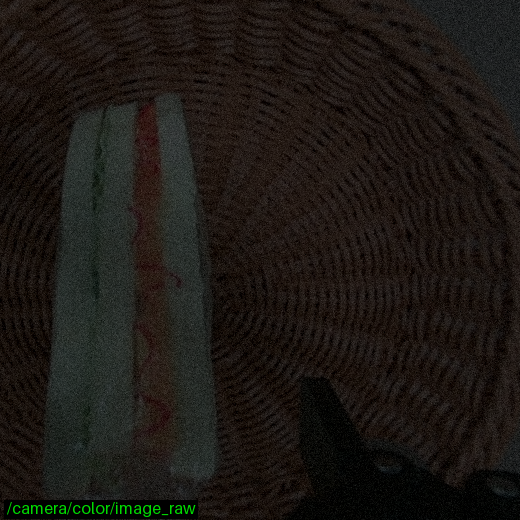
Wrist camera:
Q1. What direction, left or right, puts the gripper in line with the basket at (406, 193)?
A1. right

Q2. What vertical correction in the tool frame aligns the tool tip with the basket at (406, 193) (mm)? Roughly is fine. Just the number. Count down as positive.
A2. -47

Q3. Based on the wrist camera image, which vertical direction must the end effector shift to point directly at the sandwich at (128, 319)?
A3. up

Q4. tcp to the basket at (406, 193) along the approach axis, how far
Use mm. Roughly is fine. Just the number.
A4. 91

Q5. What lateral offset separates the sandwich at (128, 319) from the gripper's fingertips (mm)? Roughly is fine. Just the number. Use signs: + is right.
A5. -6

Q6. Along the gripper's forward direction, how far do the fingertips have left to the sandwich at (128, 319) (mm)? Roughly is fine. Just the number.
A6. 8

